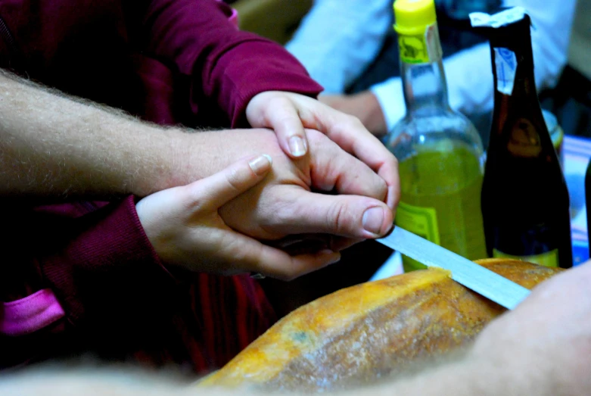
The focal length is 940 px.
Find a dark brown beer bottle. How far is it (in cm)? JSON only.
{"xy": [521, 155], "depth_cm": 87.0}
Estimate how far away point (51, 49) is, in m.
0.789
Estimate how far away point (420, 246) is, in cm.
70.7
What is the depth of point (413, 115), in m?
0.894
